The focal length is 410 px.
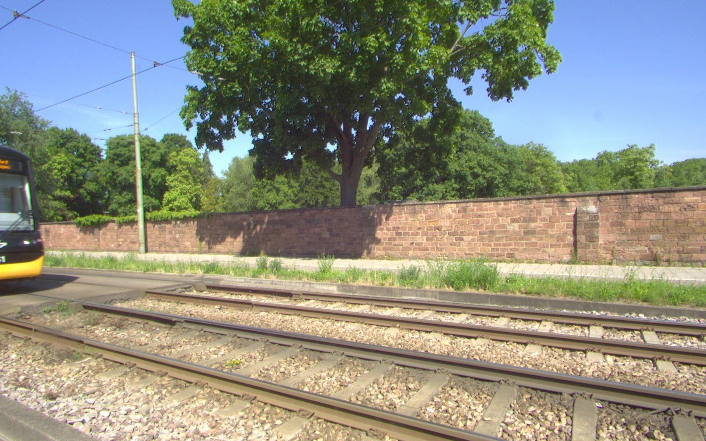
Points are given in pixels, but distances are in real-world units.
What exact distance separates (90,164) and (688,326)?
284ft

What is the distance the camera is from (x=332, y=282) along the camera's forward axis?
983 cm

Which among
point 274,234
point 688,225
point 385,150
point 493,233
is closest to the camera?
point 688,225

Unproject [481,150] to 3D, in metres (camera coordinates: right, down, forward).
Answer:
(16.86, -8.87, 54.21)

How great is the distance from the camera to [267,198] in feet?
244

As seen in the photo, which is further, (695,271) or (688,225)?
(688,225)

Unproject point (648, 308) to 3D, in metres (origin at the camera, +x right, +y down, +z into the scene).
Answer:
(4.66, 1.34, 6.50)

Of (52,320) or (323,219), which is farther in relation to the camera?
(323,219)

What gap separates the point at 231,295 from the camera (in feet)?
32.2

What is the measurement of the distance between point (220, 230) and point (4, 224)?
10.3 metres

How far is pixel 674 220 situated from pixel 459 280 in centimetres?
694

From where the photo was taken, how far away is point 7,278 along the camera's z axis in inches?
467

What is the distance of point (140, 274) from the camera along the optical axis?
509 inches

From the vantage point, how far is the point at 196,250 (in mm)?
20941

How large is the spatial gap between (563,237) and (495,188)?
41739 mm

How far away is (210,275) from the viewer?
11.9m

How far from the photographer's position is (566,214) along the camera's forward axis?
40.7ft

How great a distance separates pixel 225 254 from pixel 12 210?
9745 mm

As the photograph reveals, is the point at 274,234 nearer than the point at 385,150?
Yes

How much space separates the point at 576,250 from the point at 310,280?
8.02m

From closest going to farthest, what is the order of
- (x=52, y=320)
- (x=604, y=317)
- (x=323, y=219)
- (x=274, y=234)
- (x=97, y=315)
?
1. (x=604, y=317)
2. (x=52, y=320)
3. (x=97, y=315)
4. (x=323, y=219)
5. (x=274, y=234)

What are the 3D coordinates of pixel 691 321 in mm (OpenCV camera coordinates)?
(5060, 1456, 6184)

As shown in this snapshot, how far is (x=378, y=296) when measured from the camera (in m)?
8.89
